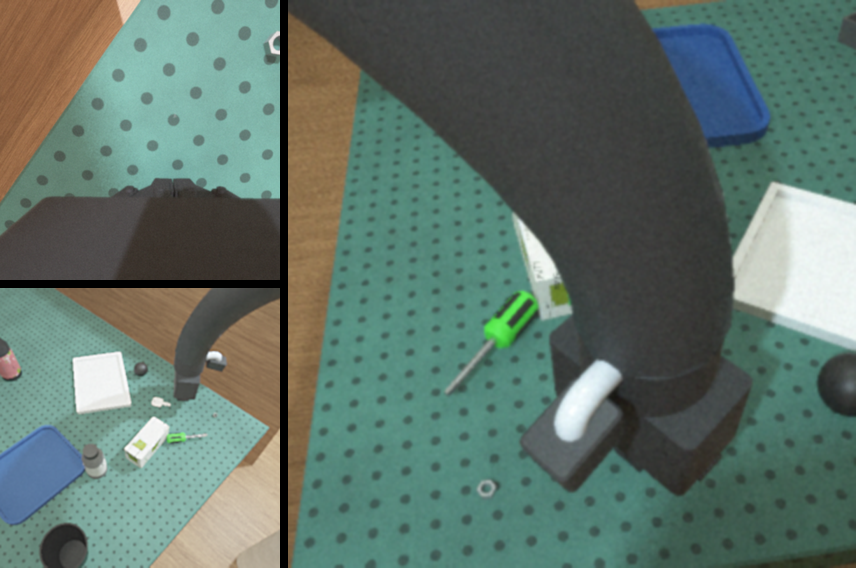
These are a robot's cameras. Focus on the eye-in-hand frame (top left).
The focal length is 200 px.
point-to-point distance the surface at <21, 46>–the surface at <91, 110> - 49.2 centimeters
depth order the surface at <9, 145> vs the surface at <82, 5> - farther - the surface at <9, 145>
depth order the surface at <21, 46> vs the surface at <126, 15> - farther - the surface at <126, 15>
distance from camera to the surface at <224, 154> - 10.8 centimeters
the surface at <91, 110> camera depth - 10.6 centimeters
